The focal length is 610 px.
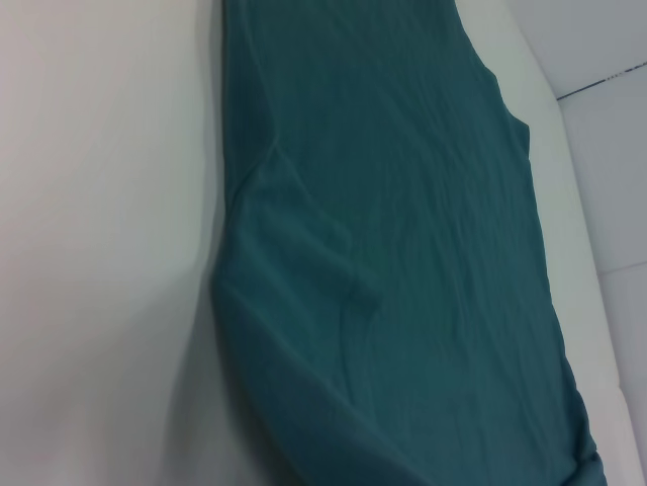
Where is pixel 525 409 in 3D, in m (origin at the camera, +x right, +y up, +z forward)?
(0.165, -0.129, 0.493)

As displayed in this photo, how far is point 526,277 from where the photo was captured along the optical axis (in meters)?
0.617

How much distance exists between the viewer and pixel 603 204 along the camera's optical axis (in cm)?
106.4

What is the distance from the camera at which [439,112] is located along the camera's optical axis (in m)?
0.536

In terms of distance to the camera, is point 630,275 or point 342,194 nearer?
point 342,194

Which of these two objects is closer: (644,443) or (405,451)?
(405,451)

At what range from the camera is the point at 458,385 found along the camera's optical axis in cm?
39.8

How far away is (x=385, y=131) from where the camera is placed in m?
0.427

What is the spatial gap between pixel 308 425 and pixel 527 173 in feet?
1.920

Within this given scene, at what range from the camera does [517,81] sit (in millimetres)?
900

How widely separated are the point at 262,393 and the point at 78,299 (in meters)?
0.080

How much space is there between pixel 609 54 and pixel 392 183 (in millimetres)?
886

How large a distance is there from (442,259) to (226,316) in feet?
0.796

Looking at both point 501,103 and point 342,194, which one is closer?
point 342,194

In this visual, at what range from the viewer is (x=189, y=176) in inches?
9.60

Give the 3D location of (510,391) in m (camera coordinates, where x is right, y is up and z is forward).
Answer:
(0.148, -0.111, 0.475)

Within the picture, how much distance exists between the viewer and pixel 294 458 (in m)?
0.243

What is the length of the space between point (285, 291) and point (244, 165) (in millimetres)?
58

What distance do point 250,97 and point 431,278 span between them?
19.2 centimetres

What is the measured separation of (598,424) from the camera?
2.329ft

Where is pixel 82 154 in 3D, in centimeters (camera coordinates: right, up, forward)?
(-7.7, 3.0, 20.3)

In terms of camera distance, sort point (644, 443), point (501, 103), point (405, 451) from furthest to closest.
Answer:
point (644, 443) → point (501, 103) → point (405, 451)

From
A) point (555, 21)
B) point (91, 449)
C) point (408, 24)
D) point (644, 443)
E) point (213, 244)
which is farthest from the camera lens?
point (555, 21)
